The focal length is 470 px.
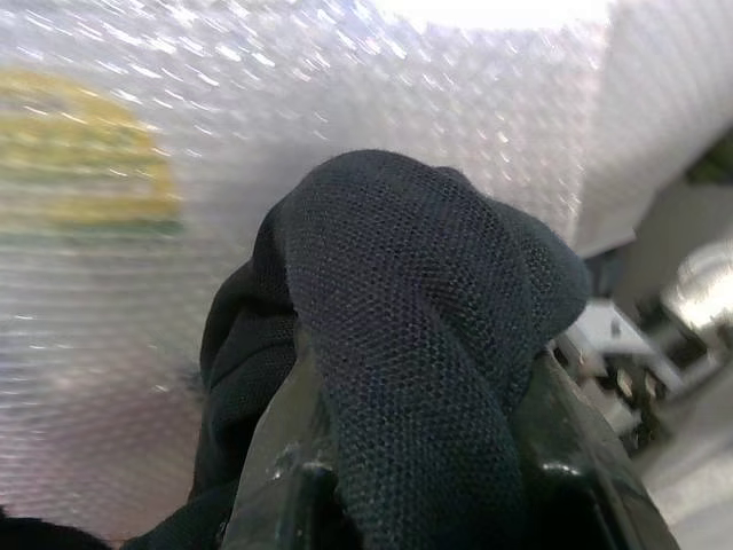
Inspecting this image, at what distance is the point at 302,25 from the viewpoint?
0.148m

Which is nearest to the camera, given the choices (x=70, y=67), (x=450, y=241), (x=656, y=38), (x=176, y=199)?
(x=450, y=241)

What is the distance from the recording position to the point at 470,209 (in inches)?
2.51

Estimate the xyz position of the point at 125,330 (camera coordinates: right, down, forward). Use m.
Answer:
(-0.108, 0.025, 0.202)

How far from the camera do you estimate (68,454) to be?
0.225 m

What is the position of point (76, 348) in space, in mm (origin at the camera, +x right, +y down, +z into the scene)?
(-127, 32, 197)

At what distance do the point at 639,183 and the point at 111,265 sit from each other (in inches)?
13.89

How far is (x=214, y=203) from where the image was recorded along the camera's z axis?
176 millimetres

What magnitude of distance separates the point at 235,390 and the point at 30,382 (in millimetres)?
142

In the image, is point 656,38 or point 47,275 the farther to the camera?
point 656,38

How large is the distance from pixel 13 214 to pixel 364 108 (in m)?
0.126

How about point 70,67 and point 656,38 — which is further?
point 656,38

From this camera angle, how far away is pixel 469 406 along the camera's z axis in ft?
0.179

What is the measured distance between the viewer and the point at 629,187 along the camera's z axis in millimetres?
344

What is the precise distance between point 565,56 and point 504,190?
58mm

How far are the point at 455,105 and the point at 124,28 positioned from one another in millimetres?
113

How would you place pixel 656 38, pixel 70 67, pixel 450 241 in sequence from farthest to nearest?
pixel 656 38
pixel 70 67
pixel 450 241

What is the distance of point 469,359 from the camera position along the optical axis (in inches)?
2.27

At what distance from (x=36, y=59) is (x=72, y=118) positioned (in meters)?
0.018

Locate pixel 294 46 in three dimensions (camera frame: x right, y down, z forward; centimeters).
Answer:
(-2.5, -7.4, 15.1)

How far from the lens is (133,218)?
6.74 inches

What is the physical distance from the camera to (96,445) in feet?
0.756

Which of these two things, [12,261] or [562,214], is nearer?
[12,261]
